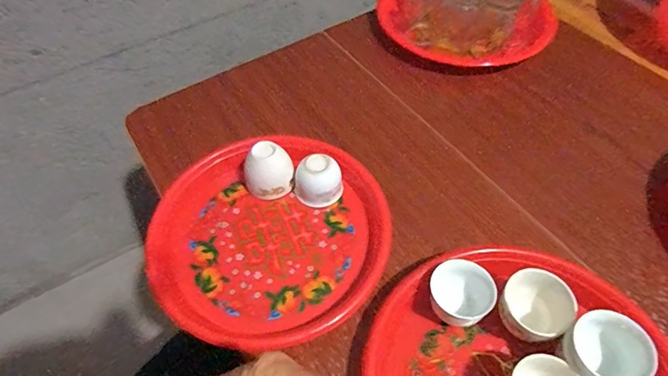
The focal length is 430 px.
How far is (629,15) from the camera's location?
0.72 meters

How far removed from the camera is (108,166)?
0.85 m

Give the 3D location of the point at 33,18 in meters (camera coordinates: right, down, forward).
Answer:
(-0.426, -0.240, 0.607)

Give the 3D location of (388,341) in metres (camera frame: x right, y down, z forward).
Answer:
(0.047, 0.133, 0.373)

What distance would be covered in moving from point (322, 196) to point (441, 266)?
0.473 ft

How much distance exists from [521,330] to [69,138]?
0.78 metres

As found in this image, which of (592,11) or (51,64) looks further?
(592,11)

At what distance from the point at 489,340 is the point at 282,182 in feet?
0.83

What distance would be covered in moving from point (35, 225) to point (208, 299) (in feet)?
2.11

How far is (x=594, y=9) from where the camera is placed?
0.74m

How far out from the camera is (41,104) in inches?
27.29

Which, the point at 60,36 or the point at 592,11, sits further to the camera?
the point at 592,11

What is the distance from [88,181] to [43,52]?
0.931ft

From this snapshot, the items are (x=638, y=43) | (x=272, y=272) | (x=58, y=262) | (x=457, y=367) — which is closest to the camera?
(x=457, y=367)

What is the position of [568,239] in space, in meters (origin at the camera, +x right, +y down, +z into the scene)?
(0.266, 0.058, 0.485)

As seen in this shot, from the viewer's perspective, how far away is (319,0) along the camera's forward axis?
0.85m

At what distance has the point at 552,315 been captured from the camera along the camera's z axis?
38.5 centimetres

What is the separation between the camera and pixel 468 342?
38.1 centimetres

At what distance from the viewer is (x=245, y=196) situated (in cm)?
47.8

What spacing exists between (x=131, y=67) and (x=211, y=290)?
491mm

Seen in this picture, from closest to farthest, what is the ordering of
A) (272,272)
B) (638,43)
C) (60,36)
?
(272,272) → (60,36) → (638,43)

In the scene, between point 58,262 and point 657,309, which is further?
point 58,262

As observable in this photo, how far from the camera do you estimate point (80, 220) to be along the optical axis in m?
0.90
